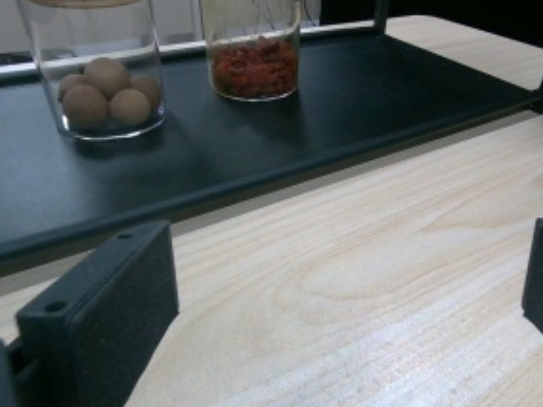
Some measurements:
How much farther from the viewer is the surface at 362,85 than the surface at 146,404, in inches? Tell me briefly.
The surface at 362,85 is farther by 7.4 inches.
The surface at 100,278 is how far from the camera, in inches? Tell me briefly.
About 2.5 inches.
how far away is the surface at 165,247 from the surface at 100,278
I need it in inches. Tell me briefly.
About 0.8 inches, straight-line.
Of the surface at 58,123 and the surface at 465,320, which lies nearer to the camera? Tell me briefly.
Going with the surface at 465,320.
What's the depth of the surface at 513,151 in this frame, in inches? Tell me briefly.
That's 10.0 inches.
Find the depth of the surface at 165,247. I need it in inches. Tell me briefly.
The depth is 3.3 inches.
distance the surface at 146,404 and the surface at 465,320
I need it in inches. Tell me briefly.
I'd say 4.5 inches.
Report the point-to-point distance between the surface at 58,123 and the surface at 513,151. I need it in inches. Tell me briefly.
It comes to 10.8 inches.
